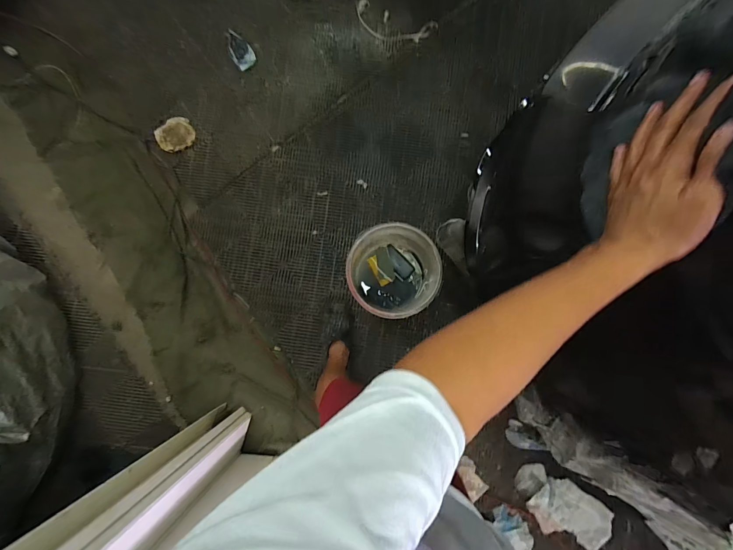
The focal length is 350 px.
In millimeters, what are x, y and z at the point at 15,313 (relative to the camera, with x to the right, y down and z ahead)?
(-1107, 122, 1107)

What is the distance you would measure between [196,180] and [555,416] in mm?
1504

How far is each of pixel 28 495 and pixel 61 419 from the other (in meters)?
0.245

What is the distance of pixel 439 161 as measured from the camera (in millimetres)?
1432

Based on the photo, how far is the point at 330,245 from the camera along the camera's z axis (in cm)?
142.8

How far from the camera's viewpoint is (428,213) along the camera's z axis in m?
1.433

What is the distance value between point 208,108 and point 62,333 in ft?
3.376

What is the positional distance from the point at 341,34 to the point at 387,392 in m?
1.626

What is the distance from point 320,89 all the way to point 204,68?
1.614 ft

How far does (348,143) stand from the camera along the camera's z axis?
1.441 metres

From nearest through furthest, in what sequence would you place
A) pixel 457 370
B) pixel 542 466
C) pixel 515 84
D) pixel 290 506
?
pixel 290 506
pixel 457 370
pixel 542 466
pixel 515 84

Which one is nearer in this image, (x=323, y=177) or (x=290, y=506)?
(x=290, y=506)

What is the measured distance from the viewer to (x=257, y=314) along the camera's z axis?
1.400 meters

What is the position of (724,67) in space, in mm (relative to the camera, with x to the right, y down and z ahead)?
(330, -192, 324)

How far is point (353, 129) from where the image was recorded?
1444 millimetres

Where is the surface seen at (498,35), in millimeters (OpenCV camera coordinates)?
(547, -991, 1454)

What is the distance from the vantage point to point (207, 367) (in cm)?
134.1

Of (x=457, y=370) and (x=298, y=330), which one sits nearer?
(x=457, y=370)

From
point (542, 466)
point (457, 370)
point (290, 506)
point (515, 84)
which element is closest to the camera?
point (290, 506)

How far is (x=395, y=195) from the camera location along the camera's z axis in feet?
4.752

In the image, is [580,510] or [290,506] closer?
[290,506]

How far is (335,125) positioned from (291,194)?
33.8 cm

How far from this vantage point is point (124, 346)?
1.369m
